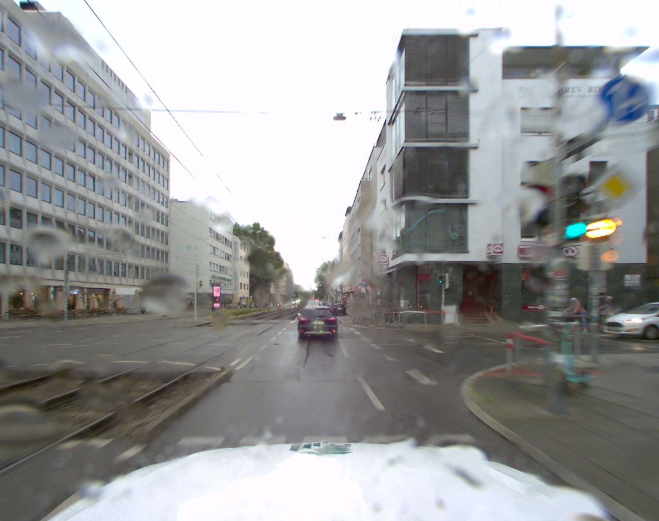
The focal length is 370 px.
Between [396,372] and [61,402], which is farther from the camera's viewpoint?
[396,372]

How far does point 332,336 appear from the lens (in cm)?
1541

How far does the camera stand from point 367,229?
4108 centimetres

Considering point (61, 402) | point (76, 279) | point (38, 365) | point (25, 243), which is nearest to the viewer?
point (61, 402)

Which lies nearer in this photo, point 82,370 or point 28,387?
point 28,387

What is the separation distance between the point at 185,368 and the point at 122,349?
502 centimetres

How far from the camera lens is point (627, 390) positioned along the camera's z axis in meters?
5.76

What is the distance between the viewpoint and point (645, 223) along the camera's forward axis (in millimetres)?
24048

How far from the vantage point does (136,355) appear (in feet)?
37.3

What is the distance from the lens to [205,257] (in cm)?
6854

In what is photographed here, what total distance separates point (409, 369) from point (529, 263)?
747 inches

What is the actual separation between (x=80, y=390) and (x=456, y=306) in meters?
20.4

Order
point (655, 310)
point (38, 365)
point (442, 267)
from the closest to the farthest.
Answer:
point (38, 365) → point (655, 310) → point (442, 267)

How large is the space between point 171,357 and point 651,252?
3150 cm

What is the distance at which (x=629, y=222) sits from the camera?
78.8 ft

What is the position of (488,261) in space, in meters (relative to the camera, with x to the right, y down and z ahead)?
(9.66, 0.16, 23.47)

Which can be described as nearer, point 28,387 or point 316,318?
point 28,387

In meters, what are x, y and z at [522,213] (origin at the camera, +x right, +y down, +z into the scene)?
(11.81, -2.75, 23.97)

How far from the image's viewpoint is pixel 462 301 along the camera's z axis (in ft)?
74.2

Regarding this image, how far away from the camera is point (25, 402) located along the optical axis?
6144 mm

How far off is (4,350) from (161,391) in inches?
414

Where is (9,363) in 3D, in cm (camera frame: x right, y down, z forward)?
(-865, 276, 956)

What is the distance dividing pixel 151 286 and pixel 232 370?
58468mm
